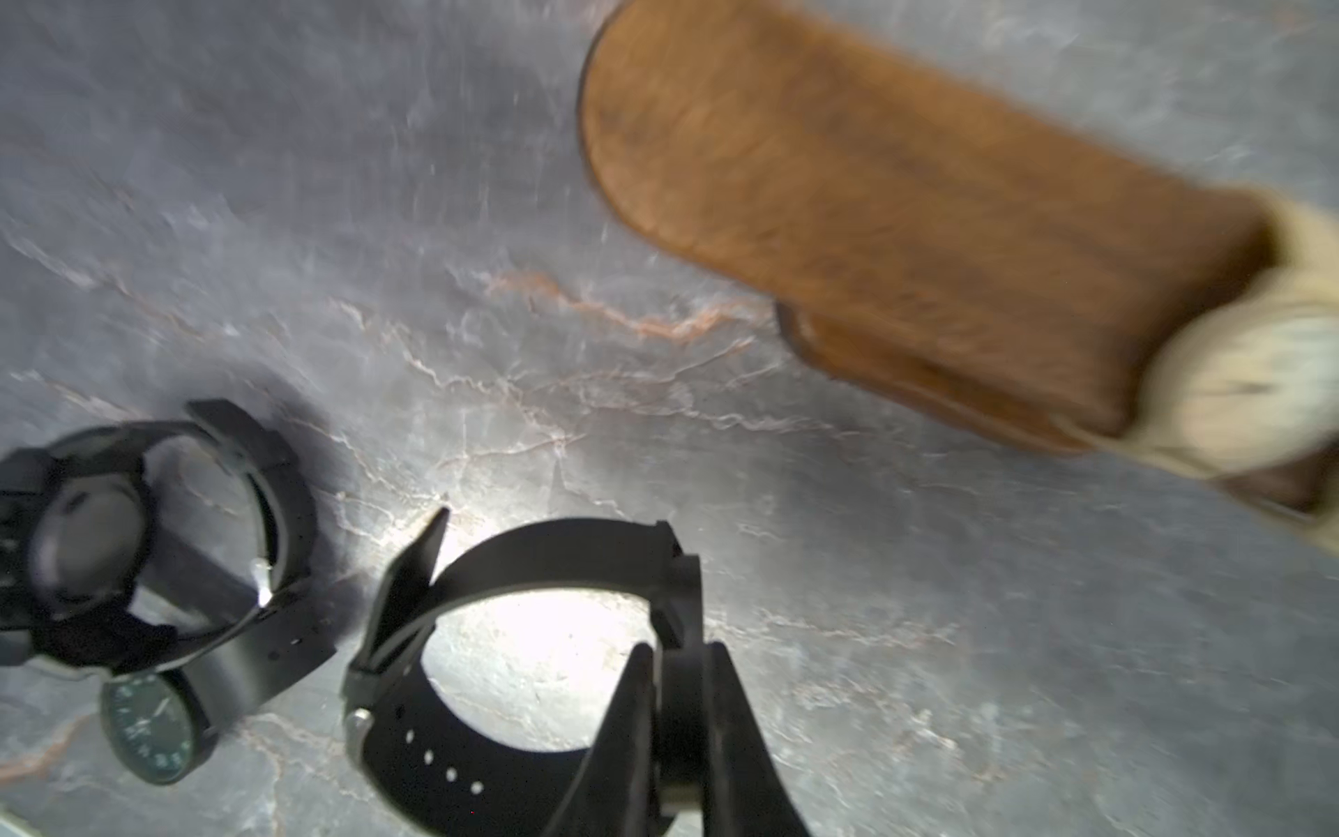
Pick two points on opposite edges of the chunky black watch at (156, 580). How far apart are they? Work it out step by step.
Physical size: about 10.6 cm
Edges: (136, 422), (182, 776)
Size in pixels = sqrt((182 - 136)^2 + (776 - 422)^2) = 357 px
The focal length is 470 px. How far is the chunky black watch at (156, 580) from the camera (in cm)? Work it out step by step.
Distance = focal length * physical size / size in pixels = 470 * 10.6 / 357 = 14.0 cm
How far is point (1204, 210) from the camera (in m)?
0.093
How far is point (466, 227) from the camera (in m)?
0.172
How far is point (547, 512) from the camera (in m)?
0.171
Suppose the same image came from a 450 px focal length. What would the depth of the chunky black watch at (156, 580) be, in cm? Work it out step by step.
Distance = focal length * physical size / size in pixels = 450 * 10.6 / 357 = 13.4 cm
